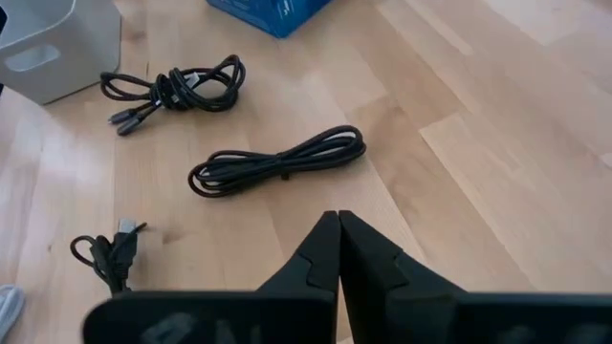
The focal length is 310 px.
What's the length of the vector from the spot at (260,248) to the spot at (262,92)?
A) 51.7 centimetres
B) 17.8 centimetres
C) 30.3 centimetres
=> B) 17.8 centimetres
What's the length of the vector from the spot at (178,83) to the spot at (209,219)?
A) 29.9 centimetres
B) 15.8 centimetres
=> B) 15.8 centimetres
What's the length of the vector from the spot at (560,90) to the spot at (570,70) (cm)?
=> 2.6 centimetres
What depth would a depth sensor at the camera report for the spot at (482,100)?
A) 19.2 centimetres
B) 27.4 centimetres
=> B) 27.4 centimetres
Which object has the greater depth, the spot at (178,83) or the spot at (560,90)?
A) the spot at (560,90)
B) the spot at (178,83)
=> B) the spot at (178,83)
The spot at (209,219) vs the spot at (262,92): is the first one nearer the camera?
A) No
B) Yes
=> B) Yes
